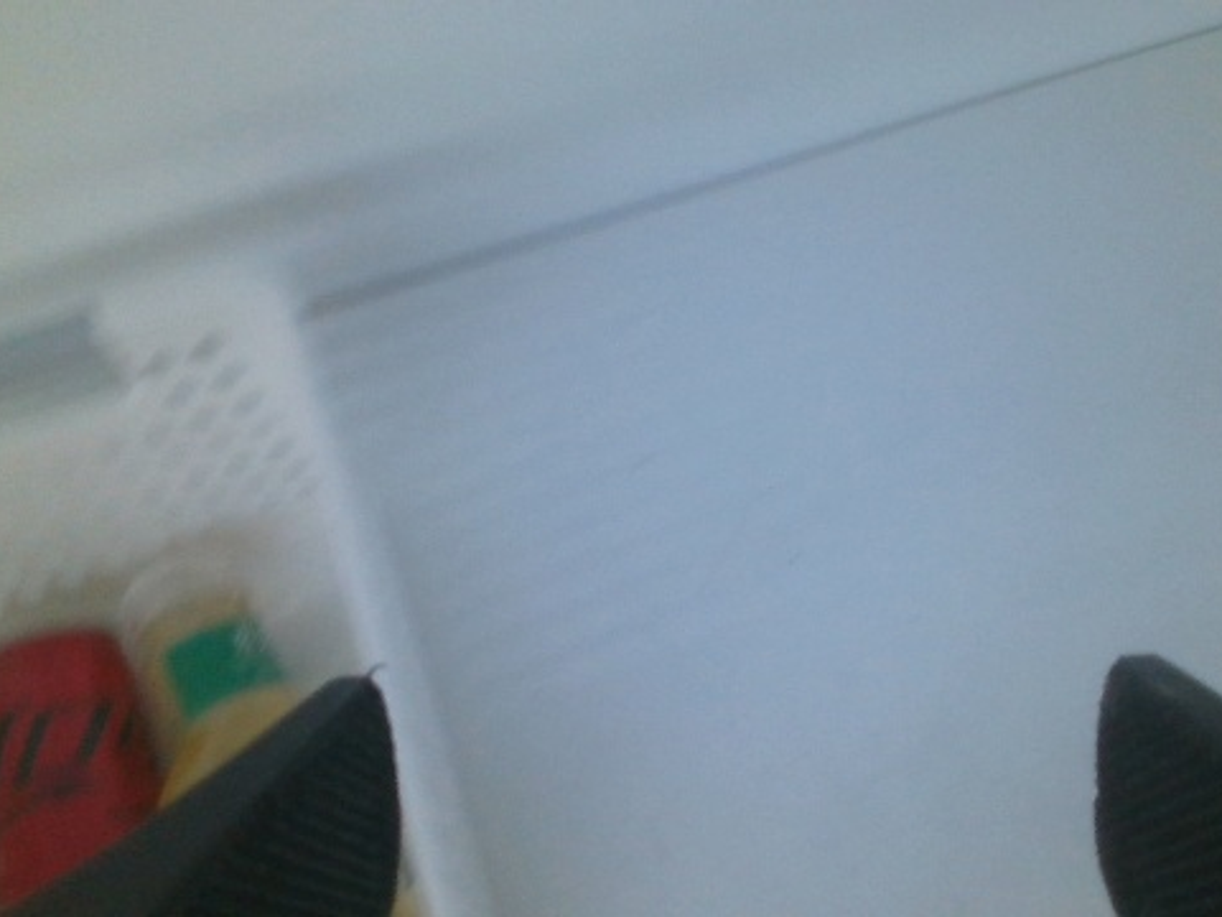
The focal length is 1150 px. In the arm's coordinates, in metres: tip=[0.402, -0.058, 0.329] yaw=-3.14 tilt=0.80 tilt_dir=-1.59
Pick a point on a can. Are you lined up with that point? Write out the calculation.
Can: at (47, 709)
Where the gripper would land if it went straight down: (729, 906)
Error right in the image ≈ -0.224 m
Error up in the image ≈ 0.068 m
Image right, in the arm's axes = (cos(yaw), sin(yaw)) = (cos(-3.14), sin(-3.14)) = (-1.000, -0.002)
Image up, in the arm's axes = (-sin(yaw), cos(yaw)) = (0.002, -1.000)
Move = error right · image right + error up · image up = -0.224 · (-1.000, -0.002) + 0.068 · (0.002, -1.000) = (0.224, -0.068) m
New position = tip + move = (0.402, -0.058) + (0.224, -0.068) = (0.626, -0.126) m
Length of the move = √(0.224² + (-0.068)²) = 0.234 m
Lined up (within 0.02 m)? 0.234 ≥ 0.02, so no
